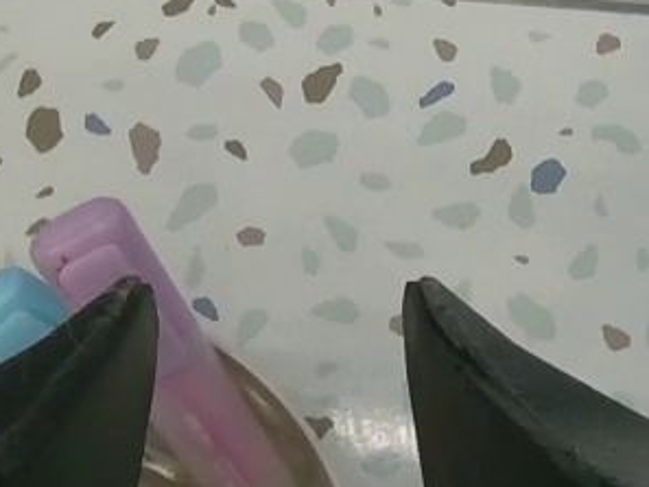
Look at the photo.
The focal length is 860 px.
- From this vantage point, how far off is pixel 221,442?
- 210 millimeters.
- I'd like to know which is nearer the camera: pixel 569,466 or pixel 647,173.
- Pixel 569,466, I think.
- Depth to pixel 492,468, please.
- 92 millimeters, roughly.
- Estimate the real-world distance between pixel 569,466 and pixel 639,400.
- Just about 269 millimeters.
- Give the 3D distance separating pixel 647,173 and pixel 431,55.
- Estimated: 97 millimeters.
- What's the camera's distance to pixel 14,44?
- I'd estimate 339 millimeters.
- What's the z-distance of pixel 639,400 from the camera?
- The depth is 321 millimeters.
